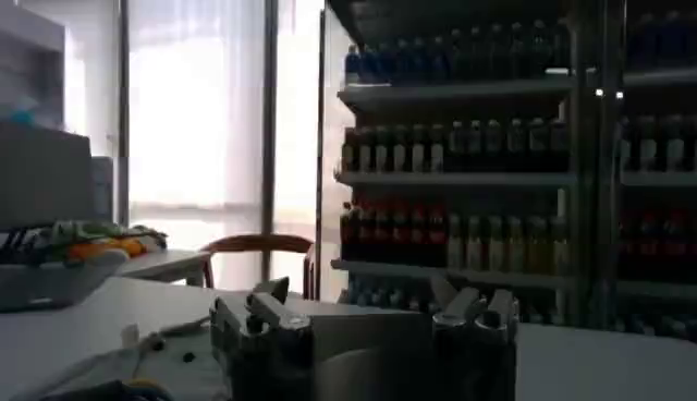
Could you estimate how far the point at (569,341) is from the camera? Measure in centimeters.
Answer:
approximately 55.4 cm
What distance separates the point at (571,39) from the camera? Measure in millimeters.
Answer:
approximately 1287 mm
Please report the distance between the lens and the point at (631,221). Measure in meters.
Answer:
approximately 1.227 m
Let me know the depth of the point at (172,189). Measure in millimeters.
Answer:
approximately 2529 mm
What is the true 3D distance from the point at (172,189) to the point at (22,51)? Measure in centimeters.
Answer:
approximately 143.2 cm
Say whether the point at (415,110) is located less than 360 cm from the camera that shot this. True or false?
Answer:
true
